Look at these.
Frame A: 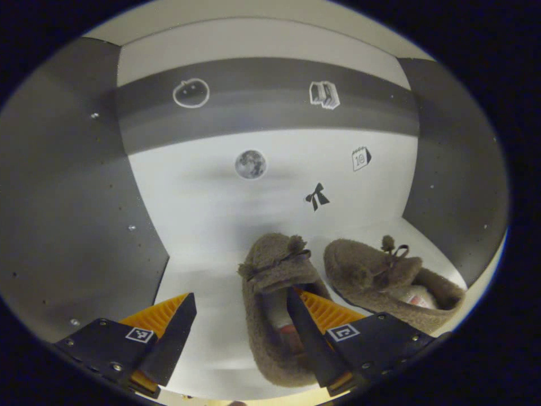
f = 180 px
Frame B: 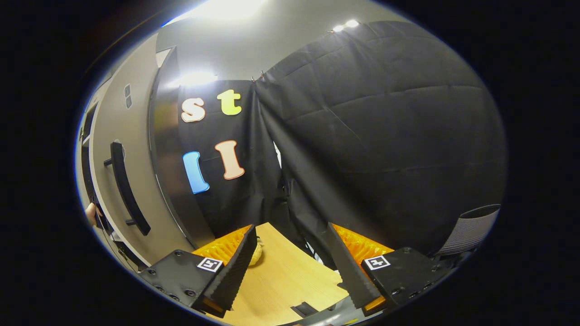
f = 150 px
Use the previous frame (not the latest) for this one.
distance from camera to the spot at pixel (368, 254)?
About 7.6 inches
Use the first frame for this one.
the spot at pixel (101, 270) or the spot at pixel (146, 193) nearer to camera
The spot at pixel (101, 270)
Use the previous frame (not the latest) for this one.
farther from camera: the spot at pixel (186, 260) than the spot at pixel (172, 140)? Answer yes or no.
Yes
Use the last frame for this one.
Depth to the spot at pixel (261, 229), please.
About 33.9 inches
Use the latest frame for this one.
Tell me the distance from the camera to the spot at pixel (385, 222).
About 22.3 inches
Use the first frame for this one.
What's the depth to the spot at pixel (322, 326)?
About 3.3 inches
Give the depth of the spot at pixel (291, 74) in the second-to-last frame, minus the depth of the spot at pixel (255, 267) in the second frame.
-12.2 inches
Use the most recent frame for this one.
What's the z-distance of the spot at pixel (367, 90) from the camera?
About 18.3 inches
